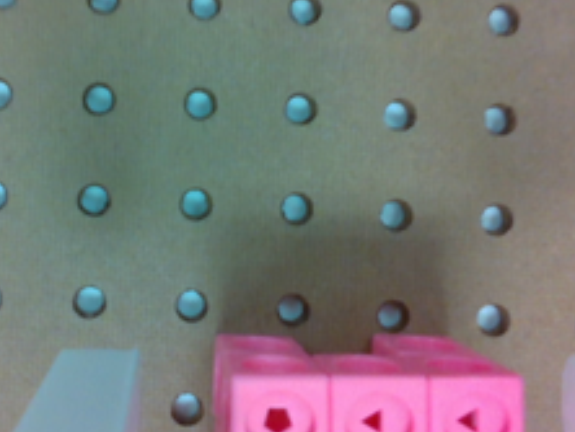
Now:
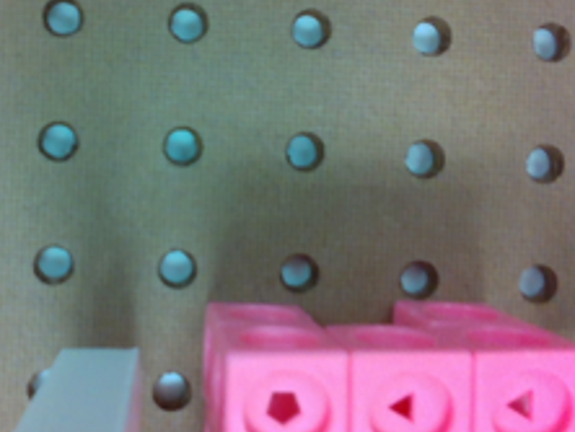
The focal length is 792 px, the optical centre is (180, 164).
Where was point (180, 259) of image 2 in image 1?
[193, 298]
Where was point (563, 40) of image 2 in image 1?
[510, 117]
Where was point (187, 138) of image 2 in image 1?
[200, 197]
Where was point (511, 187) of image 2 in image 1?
[468, 239]
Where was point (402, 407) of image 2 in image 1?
[373, 421]
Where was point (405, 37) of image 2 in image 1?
[378, 115]
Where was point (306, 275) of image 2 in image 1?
[299, 312]
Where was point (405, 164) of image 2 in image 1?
[380, 219]
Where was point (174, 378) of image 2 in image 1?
[189, 398]
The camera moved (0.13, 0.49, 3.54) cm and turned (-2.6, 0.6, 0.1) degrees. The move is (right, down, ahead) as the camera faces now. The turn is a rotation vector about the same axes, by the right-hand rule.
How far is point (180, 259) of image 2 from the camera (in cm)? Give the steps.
In image 1: (193, 298)
Lens distortion: small
Without the rotation = (193, 298) rotated by (2.6, -0.6, -0.1) degrees = (185, 261)
Parallax in x = 185 - 180 = 5 px, too small to triangulate
Depth by eye: about 16.5 cm
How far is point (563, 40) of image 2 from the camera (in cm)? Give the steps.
In image 1: (510, 117)
Lens distortion: small
Without the rotation = (510, 117) rotated by (2.6, -0.6, -0.1) degrees = (501, 81)
Parallax in x = 501 - 563 = -62 px
Pixels from centre = 501 - 180 = 321 px
Depth = (focal length * move right - pixels from centre * move ahead) / parallax = (792 * 0.13 - 321 * 3.54) / (-62) = (102.96 - 1136.34) / (-62) = -1033.38 / (-62) = 16.7 cm
